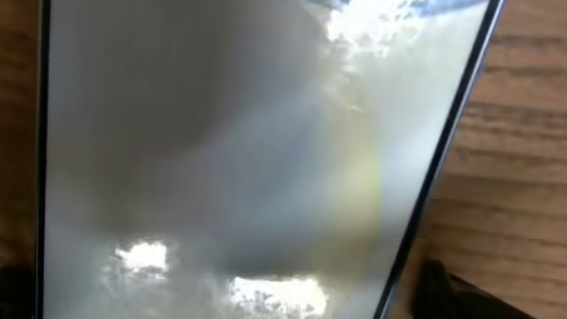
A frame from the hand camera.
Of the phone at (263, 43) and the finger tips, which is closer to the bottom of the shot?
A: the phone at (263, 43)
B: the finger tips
B: the finger tips
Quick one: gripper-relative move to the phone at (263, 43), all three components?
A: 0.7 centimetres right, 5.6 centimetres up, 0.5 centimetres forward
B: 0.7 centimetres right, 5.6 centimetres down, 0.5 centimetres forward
A: 0.7 centimetres right, 5.6 centimetres up, 0.5 centimetres forward
